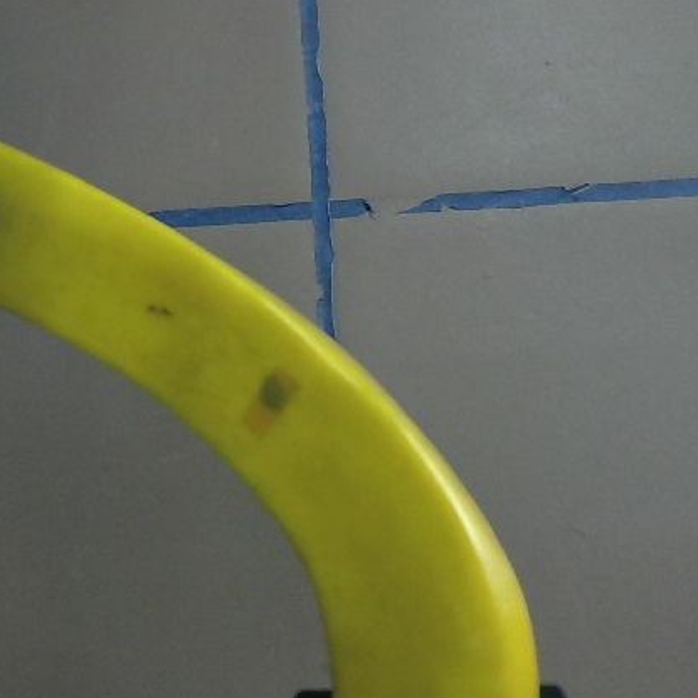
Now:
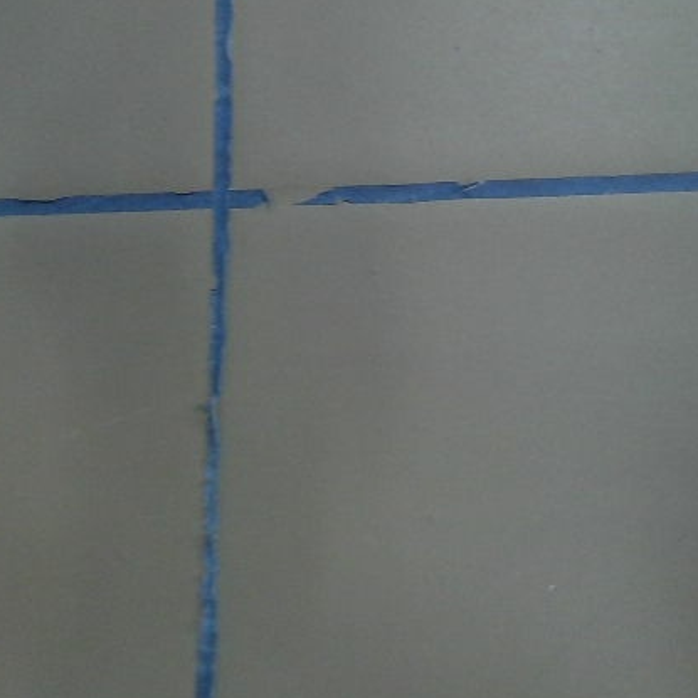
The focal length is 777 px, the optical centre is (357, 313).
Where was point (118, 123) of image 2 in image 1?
[208, 139]
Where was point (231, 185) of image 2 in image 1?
[331, 196]
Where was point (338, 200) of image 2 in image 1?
[444, 207]
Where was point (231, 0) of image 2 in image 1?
[318, 24]
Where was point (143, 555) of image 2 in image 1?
[257, 592]
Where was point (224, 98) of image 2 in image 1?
[317, 113]
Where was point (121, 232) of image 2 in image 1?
[217, 245]
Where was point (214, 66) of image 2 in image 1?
[305, 84]
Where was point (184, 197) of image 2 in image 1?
[281, 209]
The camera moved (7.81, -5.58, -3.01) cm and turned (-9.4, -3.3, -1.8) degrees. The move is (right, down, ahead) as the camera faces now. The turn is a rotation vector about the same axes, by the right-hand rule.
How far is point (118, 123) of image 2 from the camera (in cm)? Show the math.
Match in image 1: (208, 139)
Lens distortion: small
Without the rotation = (208, 139) rotated by (9.4, 3.3, 1.8) degrees = (255, -3)
Parallax in x = 255 - 118 = 137 px
Pixels from centre = 255 - 357 = -102 px
Depth = (focal length * move right - pixels from centre * move ahead) / parallax = (777 * 7.81 - (-102) * (-3.01)) / 137 = (6068.37 - 307.02) / 137 = 5761.35 / 137 = 42.1 cm
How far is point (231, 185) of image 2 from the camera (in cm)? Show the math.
Match in image 1: (331, 196)
Lens distortion: small
Without the rotation = (331, 196) rotated by (9.4, 3.3, 1.8) degrees = (382, 61)
Parallax in x = 382 - 231 = 151 px
Pixels from centre = 382 - 357 = 25 px
Depth = (focal length * move right - pixels from centre * move ahead) / parallax = (777 * 7.81 - 25 * (-3.01)) / 151 = (6068.37 - (-75.25)) / 151 = 6143.62 / 151 = 40.7 cm
